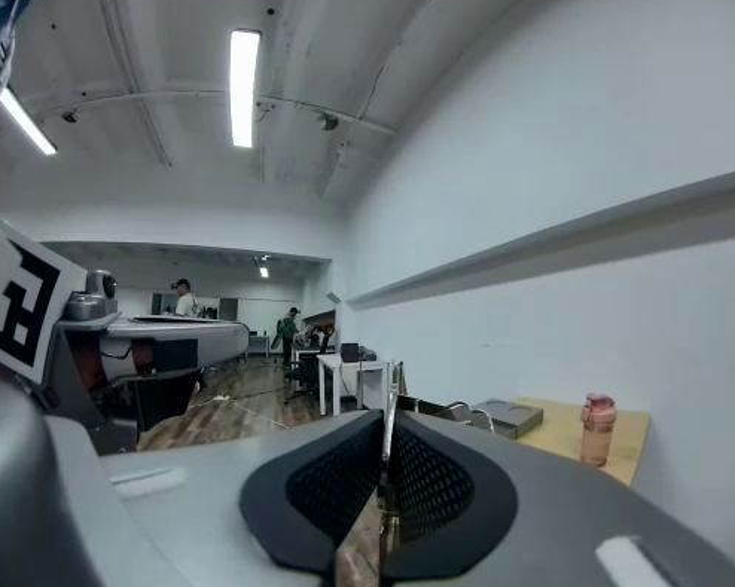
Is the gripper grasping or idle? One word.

Unclear

Tell me the distance from the viewpoint to the spot near (506, 413). Report lengths in cm.

67

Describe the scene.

A gripper with two black, perforated fingers faces a large white-walled room with long ceiling lights and a wood-look floor. A pink bottle and a grey, flat object sit on a yellowish surface to the right, while a grey device with a black-and-white marker is on the left. Two people and some white desks are visible in the background.

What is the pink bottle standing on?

A yellowish tabletop

How far away from the viewer does the spot at (395, 122) sit (cm)?

206

